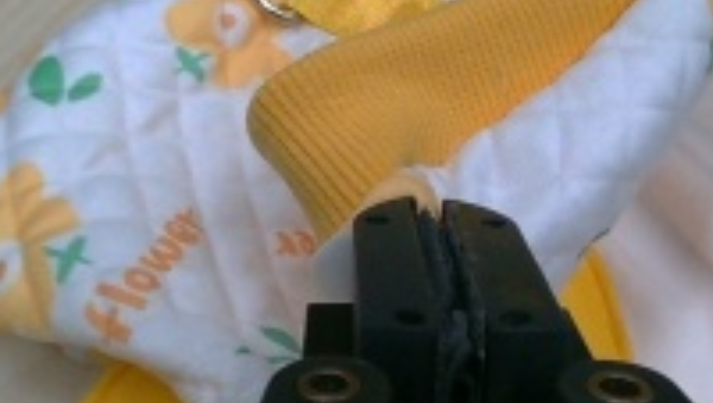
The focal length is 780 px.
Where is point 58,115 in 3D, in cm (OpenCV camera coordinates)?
(-5.9, -1.7, 15.5)

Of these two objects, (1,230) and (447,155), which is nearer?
(447,155)

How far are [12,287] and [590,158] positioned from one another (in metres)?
0.105

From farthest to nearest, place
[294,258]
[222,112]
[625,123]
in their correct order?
[222,112], [294,258], [625,123]

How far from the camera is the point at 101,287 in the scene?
14.1 centimetres

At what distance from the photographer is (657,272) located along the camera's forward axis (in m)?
0.168

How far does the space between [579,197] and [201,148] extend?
0.080 metres

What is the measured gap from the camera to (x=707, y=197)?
0.580ft

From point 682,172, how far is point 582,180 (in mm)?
93

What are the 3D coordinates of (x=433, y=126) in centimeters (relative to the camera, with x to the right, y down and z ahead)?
(1.0, -1.0, 10.3)

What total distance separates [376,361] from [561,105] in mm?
46

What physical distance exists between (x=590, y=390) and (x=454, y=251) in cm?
2.6

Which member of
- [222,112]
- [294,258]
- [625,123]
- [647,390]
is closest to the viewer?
[647,390]

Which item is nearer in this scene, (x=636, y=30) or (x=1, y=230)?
(x=636, y=30)

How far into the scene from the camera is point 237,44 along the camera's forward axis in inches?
6.47

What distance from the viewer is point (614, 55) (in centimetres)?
10.5

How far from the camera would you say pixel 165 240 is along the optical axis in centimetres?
14.0

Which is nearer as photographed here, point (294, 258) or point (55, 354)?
point (294, 258)

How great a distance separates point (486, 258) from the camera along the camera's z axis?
0.087 meters

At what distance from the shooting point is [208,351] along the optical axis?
0.130 meters

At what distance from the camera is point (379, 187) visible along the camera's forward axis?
102 mm

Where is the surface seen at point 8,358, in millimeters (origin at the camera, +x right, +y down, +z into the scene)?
(-72, 33, 159)

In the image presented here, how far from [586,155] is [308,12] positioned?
86 mm
